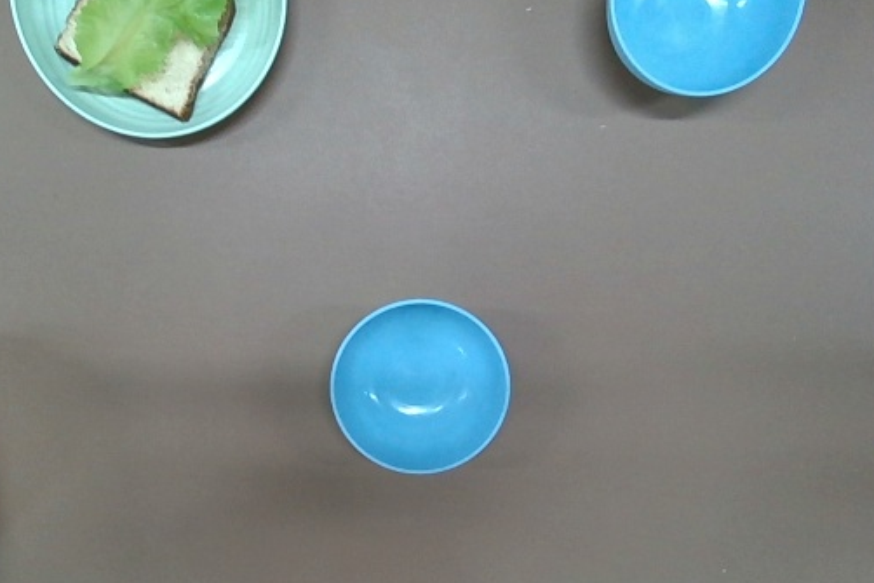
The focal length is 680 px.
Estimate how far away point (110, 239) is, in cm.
54.0
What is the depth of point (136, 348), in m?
0.556
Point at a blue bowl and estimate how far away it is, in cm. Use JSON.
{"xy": [418, 371], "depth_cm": 55.3}
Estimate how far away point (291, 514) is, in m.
0.582
